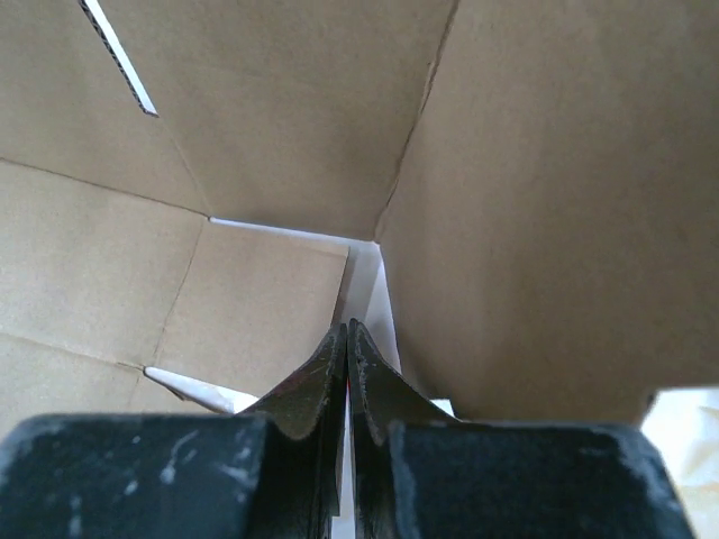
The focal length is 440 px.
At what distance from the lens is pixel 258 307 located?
0.16 metres

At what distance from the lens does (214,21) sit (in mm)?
84

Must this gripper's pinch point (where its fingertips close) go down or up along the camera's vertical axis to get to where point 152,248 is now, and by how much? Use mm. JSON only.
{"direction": "up", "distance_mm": 29}

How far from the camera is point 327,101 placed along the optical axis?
3.91 inches

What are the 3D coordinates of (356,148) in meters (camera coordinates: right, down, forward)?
(-0.001, -0.032, 0.115)

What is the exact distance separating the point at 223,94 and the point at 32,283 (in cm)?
11.0

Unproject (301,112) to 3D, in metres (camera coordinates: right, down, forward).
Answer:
(-0.014, -0.038, 0.104)

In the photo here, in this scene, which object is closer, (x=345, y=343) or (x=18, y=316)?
(x=345, y=343)

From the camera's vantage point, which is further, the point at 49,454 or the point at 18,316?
the point at 18,316

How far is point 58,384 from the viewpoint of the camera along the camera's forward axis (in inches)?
5.82

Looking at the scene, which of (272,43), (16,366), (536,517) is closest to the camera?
(536,517)

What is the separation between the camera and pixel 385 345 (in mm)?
159

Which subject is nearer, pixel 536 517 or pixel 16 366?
pixel 536 517

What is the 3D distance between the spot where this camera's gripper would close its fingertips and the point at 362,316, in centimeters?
1.4

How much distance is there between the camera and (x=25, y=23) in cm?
9.3

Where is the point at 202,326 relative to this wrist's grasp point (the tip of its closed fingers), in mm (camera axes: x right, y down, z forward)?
(-53, -1, 9)

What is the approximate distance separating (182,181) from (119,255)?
4.0 cm

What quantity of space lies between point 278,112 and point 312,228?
0.209 ft

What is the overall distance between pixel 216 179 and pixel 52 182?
72 mm

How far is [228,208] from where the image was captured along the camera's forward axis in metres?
0.16

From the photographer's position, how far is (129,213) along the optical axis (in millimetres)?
164

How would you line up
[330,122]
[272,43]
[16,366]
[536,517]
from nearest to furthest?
1. [536,517]
2. [272,43]
3. [330,122]
4. [16,366]

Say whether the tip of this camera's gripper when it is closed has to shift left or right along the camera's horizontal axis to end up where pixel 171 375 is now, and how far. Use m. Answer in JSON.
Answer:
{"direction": "left", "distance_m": 0.061}

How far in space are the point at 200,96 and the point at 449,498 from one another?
10.4 cm

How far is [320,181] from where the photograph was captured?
133 millimetres

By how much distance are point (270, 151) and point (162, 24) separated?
0.04 meters

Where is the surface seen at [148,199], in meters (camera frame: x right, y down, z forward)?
(-0.080, -0.028, 0.166)
